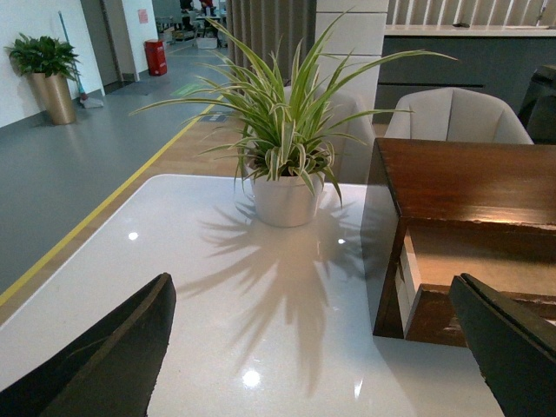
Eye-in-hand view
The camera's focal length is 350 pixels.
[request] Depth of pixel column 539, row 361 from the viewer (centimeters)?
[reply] 7.1 centimeters
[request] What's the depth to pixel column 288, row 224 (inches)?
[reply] 28.8 inches
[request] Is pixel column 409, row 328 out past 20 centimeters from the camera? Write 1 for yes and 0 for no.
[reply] 1
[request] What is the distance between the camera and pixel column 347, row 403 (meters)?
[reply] 0.420 meters
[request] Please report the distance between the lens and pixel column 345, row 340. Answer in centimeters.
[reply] 49.9 centimeters
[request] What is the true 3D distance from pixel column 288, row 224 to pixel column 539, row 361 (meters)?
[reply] 0.662 meters
